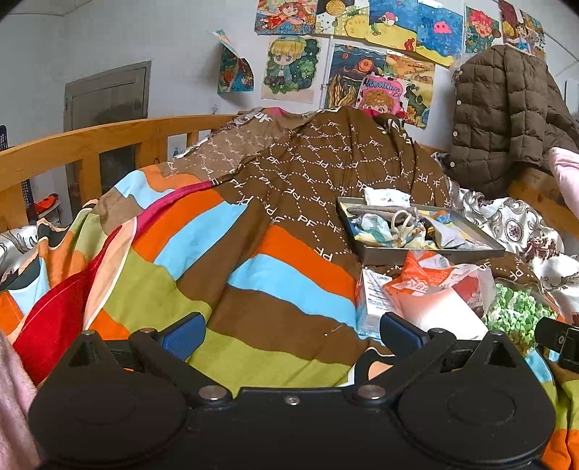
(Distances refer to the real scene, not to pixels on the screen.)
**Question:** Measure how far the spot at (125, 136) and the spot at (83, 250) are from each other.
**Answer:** 370 mm

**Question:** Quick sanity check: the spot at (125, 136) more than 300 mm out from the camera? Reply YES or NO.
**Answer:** YES

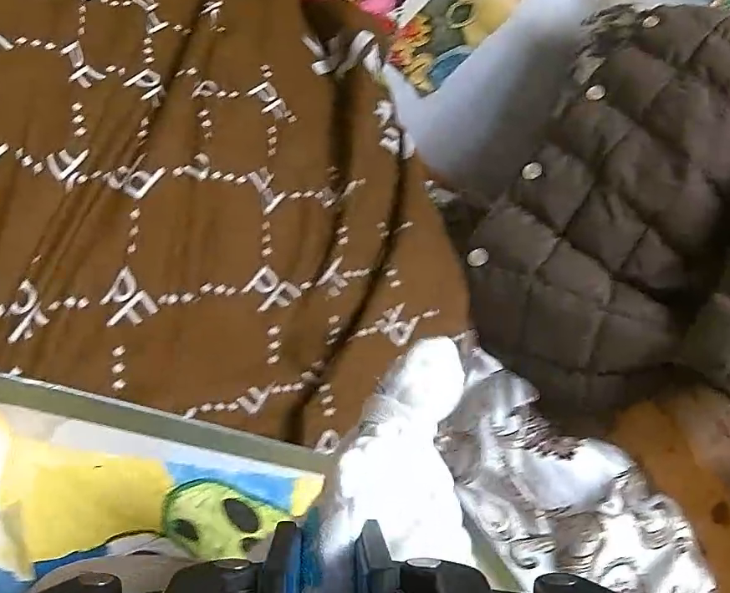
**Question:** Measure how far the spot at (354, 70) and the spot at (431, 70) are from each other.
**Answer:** 493 mm

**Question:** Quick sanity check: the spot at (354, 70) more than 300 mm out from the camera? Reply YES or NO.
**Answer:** YES

